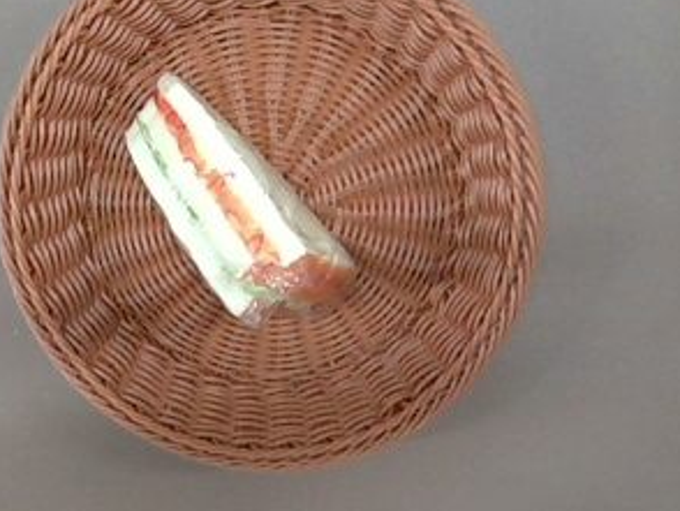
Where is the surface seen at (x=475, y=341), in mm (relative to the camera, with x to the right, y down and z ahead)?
(74, 48, 496)

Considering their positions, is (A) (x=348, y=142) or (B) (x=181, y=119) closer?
(B) (x=181, y=119)

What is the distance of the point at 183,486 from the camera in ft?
1.865

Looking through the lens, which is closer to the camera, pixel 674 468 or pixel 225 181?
pixel 225 181

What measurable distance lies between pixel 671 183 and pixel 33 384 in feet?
1.333

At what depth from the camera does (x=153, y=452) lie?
0.564 m

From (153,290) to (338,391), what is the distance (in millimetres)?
126

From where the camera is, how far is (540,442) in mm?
568

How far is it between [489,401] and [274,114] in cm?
22.0

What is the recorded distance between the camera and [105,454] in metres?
0.563

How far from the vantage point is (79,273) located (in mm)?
519

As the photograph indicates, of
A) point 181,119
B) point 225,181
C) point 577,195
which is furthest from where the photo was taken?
point 577,195

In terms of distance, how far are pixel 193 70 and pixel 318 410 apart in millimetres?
207

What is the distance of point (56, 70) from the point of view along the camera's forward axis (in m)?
0.470

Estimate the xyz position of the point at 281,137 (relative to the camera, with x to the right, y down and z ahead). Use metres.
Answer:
(-0.034, -0.065, 0.513)

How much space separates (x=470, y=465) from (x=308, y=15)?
0.291 m

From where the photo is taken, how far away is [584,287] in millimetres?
550

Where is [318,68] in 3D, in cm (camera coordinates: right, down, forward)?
(-1.3, -10.2, 50.9)

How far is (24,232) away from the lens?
486 millimetres

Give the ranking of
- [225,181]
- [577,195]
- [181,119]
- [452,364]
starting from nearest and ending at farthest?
[225,181]
[181,119]
[452,364]
[577,195]

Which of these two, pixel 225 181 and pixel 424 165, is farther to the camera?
pixel 424 165

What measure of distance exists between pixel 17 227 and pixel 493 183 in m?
0.258

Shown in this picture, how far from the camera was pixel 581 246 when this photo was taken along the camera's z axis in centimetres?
54.6
